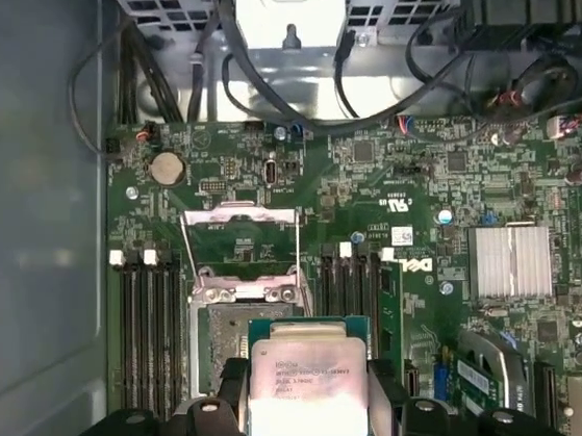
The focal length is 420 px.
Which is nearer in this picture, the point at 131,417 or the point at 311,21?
the point at 131,417

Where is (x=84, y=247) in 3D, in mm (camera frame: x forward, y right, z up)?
(235, -119, -17)

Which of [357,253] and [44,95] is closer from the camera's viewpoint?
[44,95]

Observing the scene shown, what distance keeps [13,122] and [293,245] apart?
0.517ft

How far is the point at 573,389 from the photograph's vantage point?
0.25 metres

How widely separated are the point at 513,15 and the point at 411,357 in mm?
192

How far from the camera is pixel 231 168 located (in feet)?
0.85

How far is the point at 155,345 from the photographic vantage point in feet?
0.82

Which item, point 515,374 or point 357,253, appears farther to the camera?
point 357,253

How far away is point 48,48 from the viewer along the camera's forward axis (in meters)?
0.20

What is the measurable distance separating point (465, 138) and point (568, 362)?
0.492ft

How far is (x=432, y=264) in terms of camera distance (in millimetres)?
256

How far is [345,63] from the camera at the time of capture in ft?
0.90

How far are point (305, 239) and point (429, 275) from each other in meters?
0.08

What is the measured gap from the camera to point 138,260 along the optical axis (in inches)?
9.55

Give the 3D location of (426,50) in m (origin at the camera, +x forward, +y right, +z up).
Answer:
(0.276, 0.091, 0.112)

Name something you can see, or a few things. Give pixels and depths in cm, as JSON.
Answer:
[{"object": "motherboard", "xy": [370, 187], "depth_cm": 25.8}, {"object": "cpu", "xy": [303, 386], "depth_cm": 15.2}]

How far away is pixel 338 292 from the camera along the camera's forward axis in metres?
0.25
